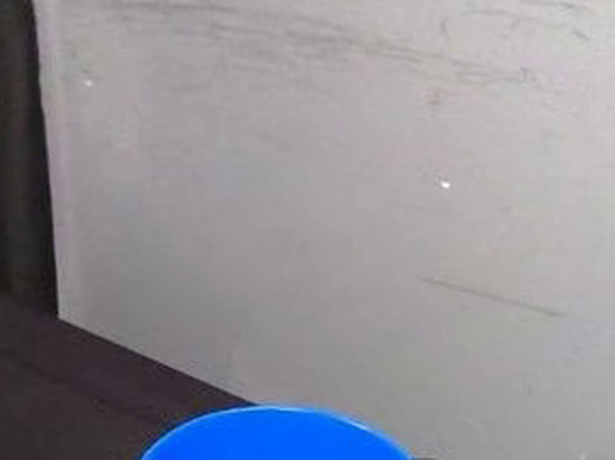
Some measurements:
Between the spot at pixel column 558, row 430 and the spot at pixel column 35, row 29, the one more in the foreground is the spot at pixel column 558, row 430.
Of the spot at pixel column 119, row 142 and the spot at pixel column 390, row 207, nearest the camera position is the spot at pixel column 390, row 207.
Between the spot at pixel column 190, row 44 and the spot at pixel column 35, row 29, the distance is one hundred eighty-nine millimetres.
